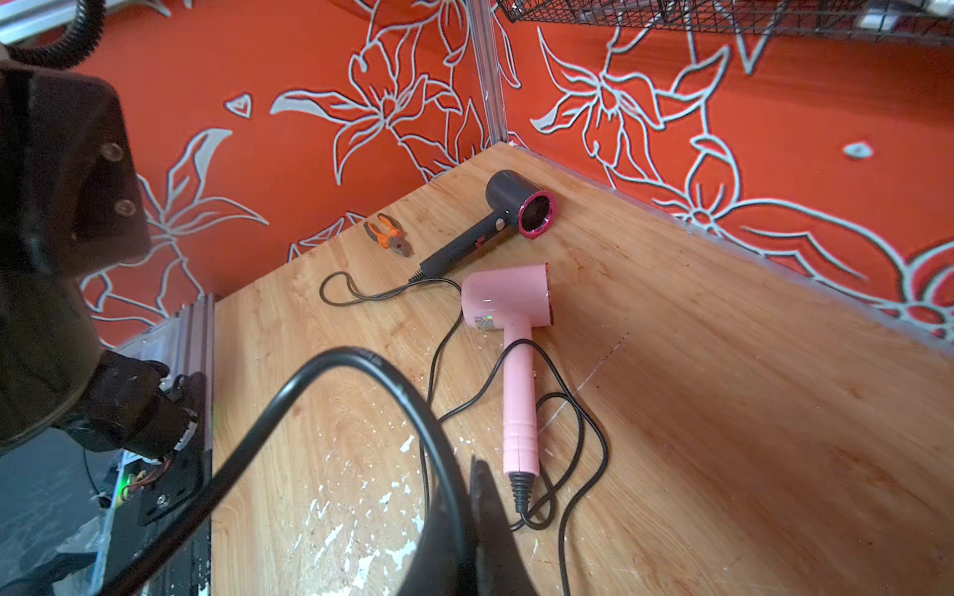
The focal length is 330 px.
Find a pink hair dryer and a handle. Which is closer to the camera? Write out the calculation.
Pink hair dryer: at (505, 296), depth: about 41.0 cm
Handle: at (438, 263), depth: about 53.1 cm
Compare the depths: 41.0 < 53.1
Answer: pink hair dryer
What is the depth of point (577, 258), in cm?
51.0
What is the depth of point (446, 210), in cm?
67.9
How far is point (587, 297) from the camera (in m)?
0.458
